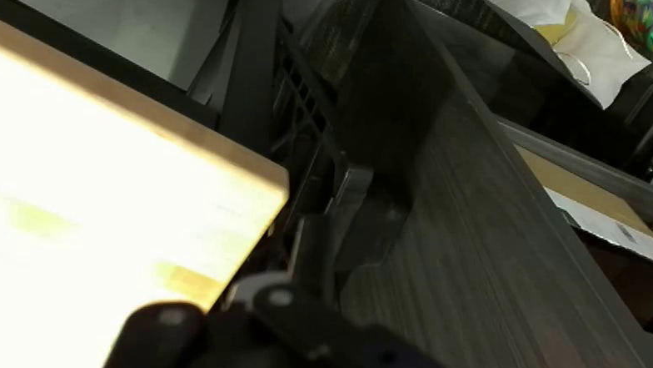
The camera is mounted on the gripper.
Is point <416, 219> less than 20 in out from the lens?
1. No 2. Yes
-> 1
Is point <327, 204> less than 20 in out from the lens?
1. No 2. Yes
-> 1
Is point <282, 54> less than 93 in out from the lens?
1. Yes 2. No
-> 1
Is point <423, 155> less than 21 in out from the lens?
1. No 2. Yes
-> 1
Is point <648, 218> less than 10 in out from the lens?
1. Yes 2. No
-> 2
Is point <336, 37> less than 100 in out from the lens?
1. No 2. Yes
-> 2
